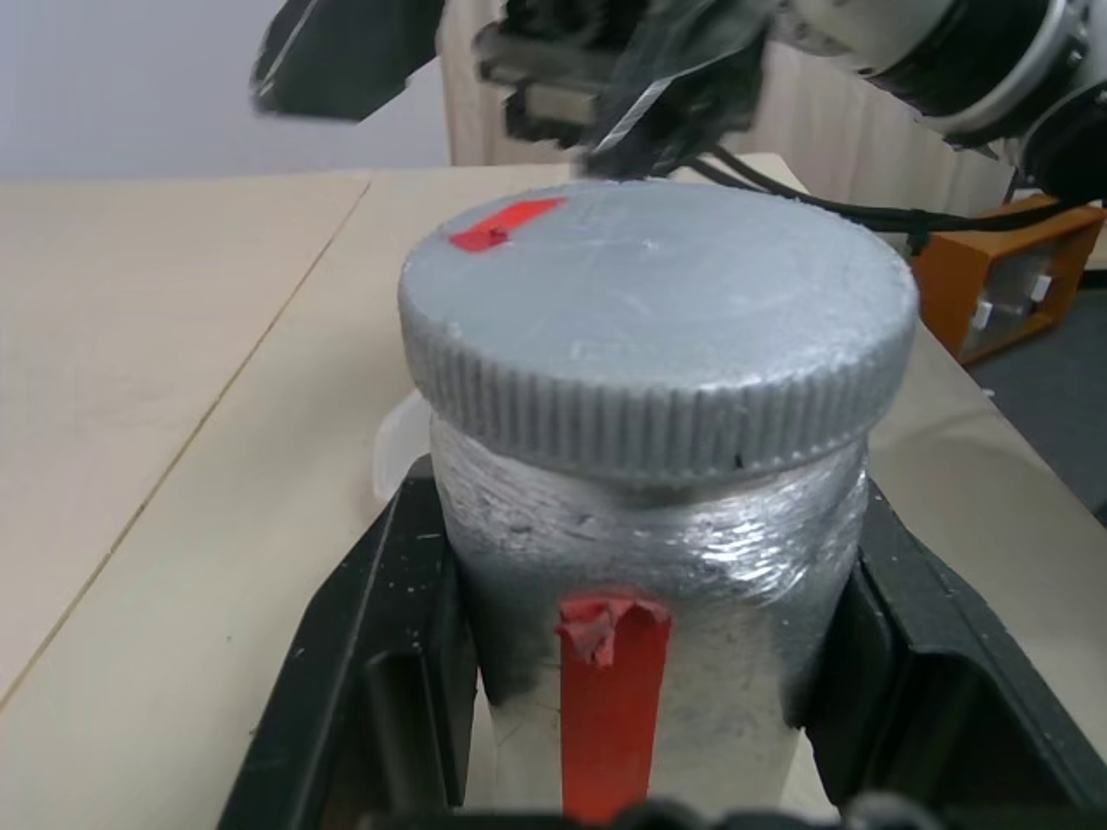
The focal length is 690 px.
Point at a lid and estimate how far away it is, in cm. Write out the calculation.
Location: (659, 332)
Edge pixels: (403, 332), (912, 332)
Size in pixels = 912 - 403 = 509 px
True size: about 4.3 cm
Distance = focal length * true size / size in pixels = 690 * 4.3 / 509 = 5.8 cm
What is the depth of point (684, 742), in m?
0.068
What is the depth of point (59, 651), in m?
0.211
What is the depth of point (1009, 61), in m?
0.223
